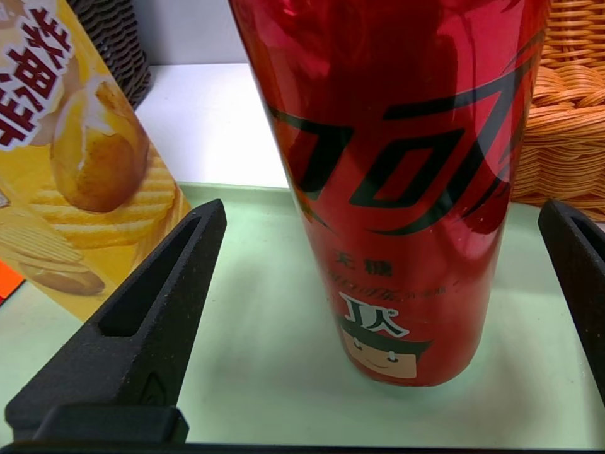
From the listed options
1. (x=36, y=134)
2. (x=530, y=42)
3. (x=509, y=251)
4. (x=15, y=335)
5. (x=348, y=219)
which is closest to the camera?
(x=530, y=42)

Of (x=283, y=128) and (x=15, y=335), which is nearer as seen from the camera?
(x=283, y=128)

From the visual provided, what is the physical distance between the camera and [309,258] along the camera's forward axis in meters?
0.206

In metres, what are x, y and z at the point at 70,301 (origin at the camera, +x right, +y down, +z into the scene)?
(-0.098, 0.031, 0.184)

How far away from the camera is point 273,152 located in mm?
275

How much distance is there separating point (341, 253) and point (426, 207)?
26 millimetres

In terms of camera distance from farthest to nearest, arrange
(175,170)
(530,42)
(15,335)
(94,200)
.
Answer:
(175,170), (15,335), (94,200), (530,42)

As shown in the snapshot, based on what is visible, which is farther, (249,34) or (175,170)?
(175,170)

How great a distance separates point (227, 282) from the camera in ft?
0.683

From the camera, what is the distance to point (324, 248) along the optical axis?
100mm

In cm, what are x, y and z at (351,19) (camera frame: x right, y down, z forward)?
(0.7, -2.7, 5.4)

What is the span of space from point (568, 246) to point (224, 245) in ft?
0.546

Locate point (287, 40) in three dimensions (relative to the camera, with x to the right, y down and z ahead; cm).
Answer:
(-0.2, -2.7, 6.1)

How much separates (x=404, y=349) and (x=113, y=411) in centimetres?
8.3

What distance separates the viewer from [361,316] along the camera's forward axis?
115 millimetres

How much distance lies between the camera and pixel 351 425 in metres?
0.150

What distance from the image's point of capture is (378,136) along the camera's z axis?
0.217ft

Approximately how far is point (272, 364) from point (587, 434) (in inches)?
4.71

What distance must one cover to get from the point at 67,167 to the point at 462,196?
0.393 ft

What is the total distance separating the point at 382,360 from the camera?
13.3 centimetres

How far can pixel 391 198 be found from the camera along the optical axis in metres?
0.076

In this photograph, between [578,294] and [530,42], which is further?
[578,294]

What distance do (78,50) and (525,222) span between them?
19.2 cm
